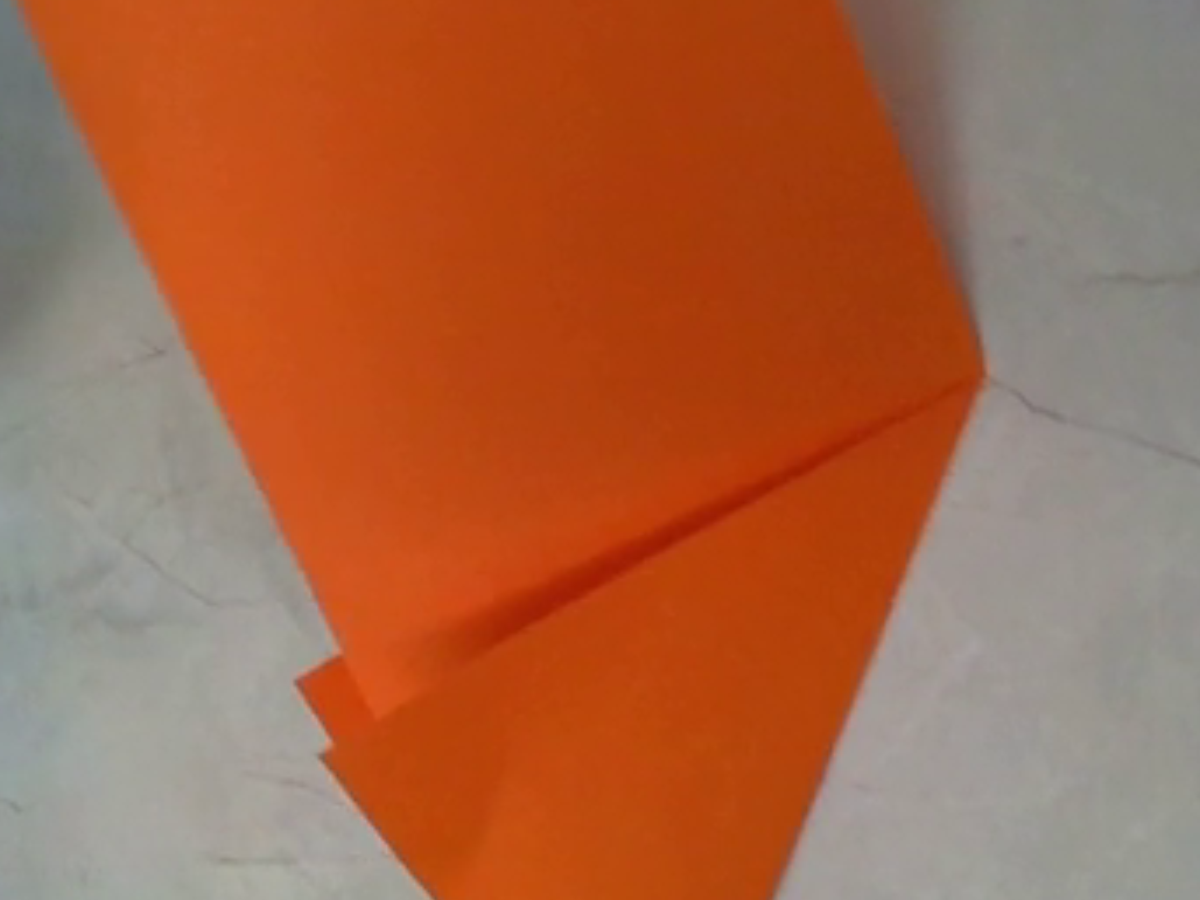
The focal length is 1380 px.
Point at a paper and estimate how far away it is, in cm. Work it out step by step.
Location: (558, 372)
Endpoints: (297, 560), (962, 289)
Size in pixels = sqrt((962 - 297)**2 + (560 - 289)**2) = 718 px
True size ~ 9.4 cm
Distance from the camera = focal length * true size / size in pixels = 1380 * 9.4 / 718 = 18.1 cm
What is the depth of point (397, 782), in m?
0.181
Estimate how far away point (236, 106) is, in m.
0.170
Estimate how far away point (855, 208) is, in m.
0.167
